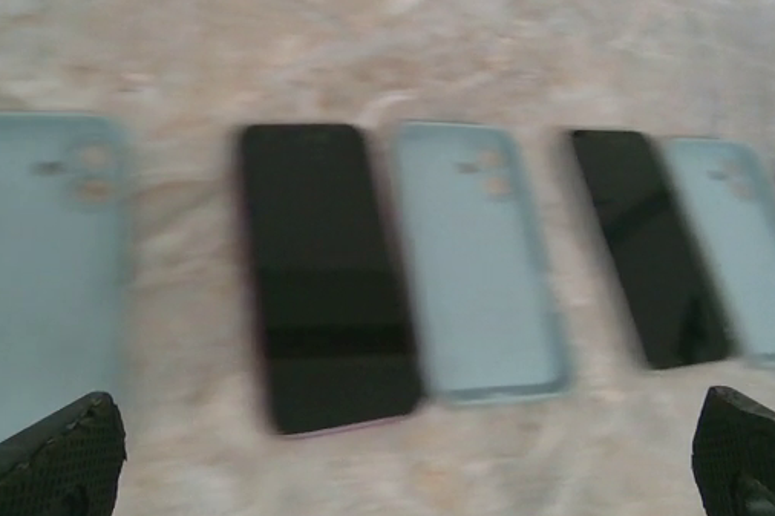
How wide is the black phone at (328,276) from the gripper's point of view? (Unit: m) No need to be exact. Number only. 0.07
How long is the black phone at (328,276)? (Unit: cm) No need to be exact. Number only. 14
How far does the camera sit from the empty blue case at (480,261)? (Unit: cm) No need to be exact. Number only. 30
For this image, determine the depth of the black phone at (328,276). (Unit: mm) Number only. 267
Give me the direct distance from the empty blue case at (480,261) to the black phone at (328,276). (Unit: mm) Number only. 81
